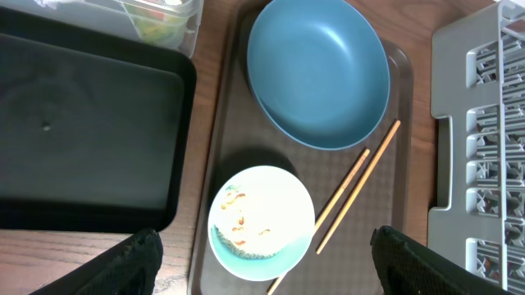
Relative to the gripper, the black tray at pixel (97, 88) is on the left.
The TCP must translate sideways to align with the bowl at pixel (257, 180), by 0.8 centimetres left.
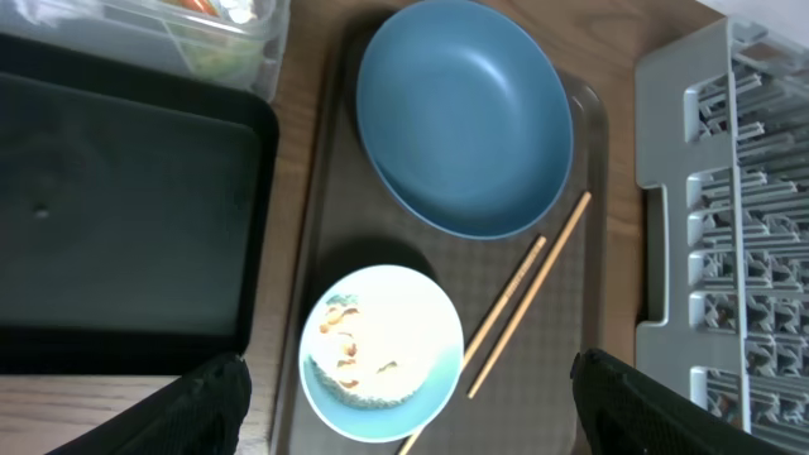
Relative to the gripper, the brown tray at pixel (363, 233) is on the left.
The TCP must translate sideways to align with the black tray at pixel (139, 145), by 18.6 centimetres left.
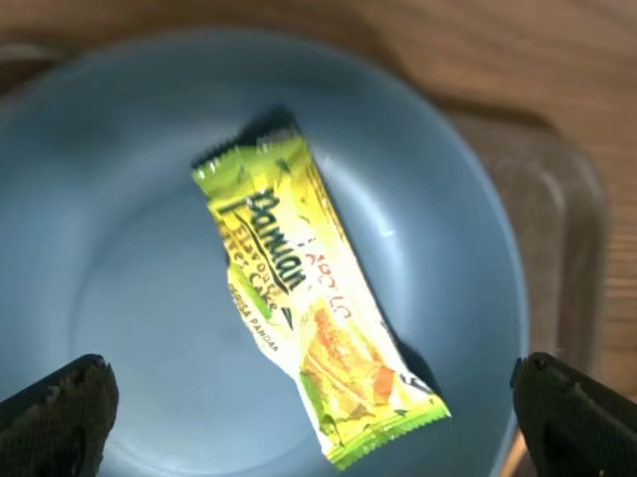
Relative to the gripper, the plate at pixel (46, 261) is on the left.
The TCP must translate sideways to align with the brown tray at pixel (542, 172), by 11.7 centimetres right.
